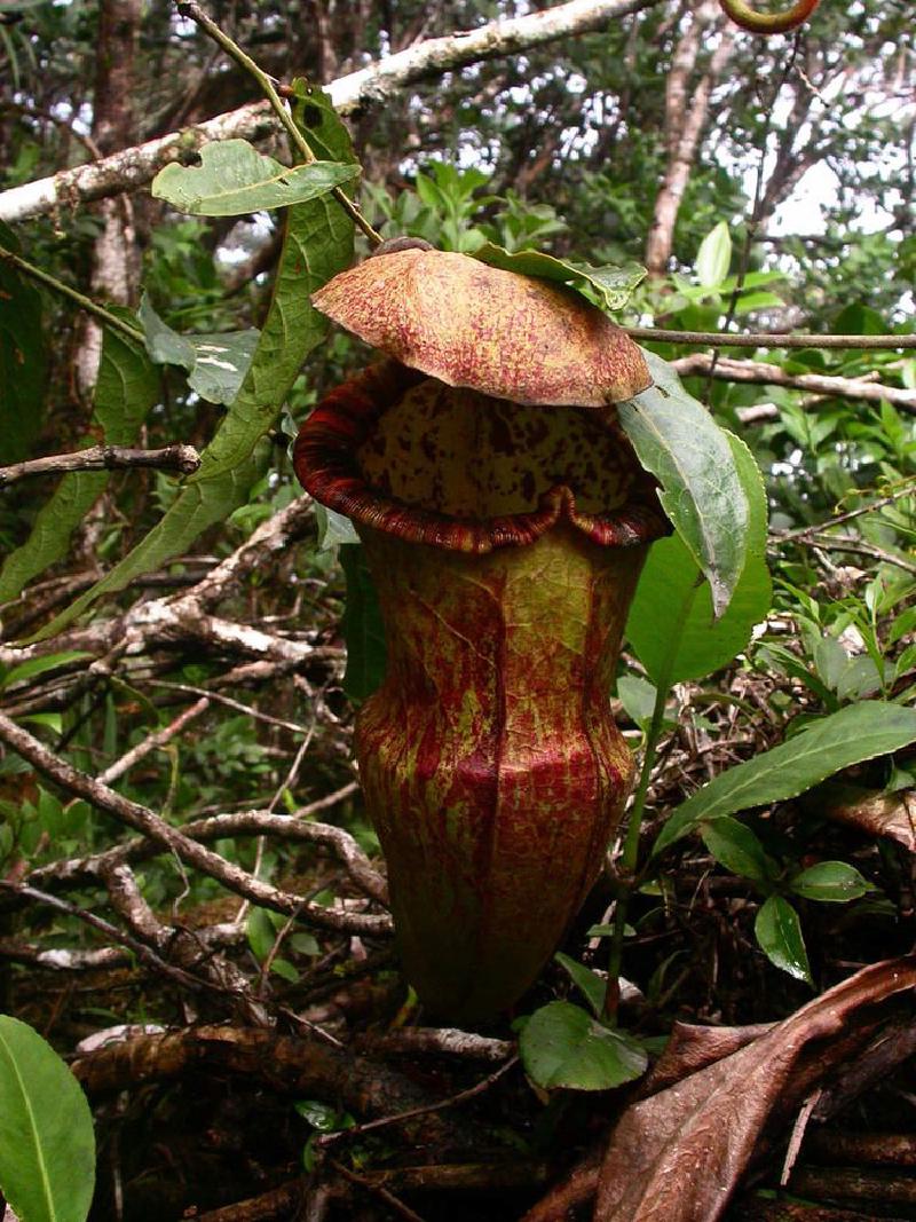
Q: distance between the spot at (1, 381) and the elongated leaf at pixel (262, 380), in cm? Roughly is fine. approximately 15 cm
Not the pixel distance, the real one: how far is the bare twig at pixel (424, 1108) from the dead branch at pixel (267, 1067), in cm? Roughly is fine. approximately 6 cm
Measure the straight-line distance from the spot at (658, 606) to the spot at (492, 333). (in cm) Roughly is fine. approximately 13 cm
